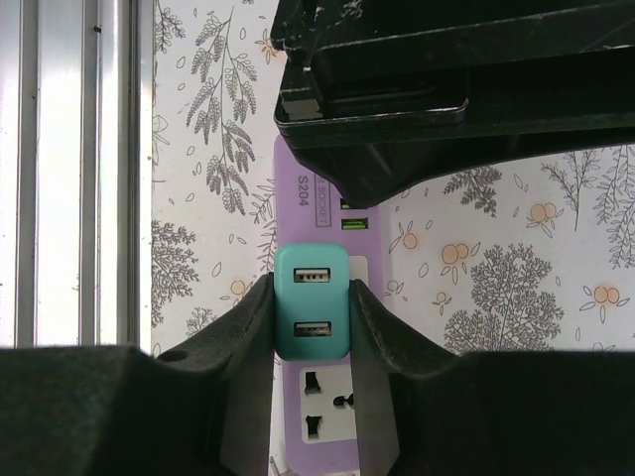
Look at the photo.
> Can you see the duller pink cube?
No.
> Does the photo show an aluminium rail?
Yes.
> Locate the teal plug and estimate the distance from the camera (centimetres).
<312, 302>, 13 centimetres
